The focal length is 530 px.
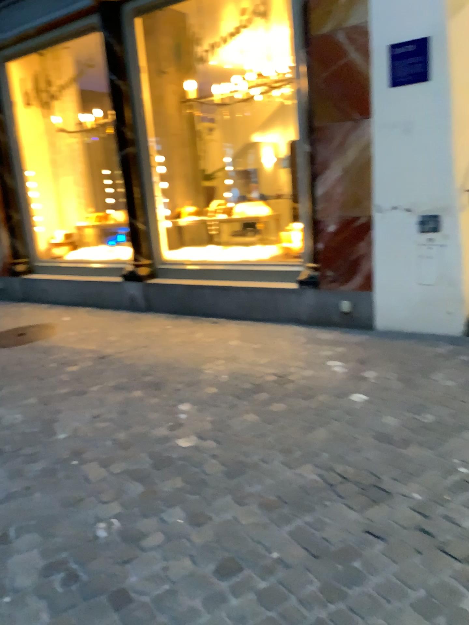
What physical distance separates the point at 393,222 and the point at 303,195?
2.55 ft

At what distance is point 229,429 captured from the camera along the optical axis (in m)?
2.75

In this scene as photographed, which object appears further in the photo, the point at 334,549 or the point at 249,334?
the point at 249,334

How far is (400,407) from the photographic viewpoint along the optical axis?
279 centimetres

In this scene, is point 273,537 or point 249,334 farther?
point 249,334

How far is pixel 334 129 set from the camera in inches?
155

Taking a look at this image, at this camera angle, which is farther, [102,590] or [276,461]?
[276,461]

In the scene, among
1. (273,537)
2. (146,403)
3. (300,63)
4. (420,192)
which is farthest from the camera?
(300,63)

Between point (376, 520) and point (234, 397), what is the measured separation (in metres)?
1.33

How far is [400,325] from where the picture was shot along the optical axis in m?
4.01

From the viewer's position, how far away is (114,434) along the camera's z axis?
9.30ft

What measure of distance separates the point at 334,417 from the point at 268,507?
0.82 metres

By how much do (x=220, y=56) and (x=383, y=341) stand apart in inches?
116

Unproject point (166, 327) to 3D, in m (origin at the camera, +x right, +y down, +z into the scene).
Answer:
(-0.61, 0.20, 4.78)

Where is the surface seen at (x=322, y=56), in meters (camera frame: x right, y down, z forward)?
(0.65, -1.83, 3.87)

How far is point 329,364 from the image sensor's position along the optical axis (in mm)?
3523

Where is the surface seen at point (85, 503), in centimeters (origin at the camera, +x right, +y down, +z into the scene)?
(-63, 84, 224)

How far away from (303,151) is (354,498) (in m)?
2.87

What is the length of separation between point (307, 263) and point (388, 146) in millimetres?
1113

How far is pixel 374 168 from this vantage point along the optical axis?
3857mm

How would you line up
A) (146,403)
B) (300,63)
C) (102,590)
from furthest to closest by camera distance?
(300,63)
(146,403)
(102,590)

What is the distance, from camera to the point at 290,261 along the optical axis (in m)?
4.68

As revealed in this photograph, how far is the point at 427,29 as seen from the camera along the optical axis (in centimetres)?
344
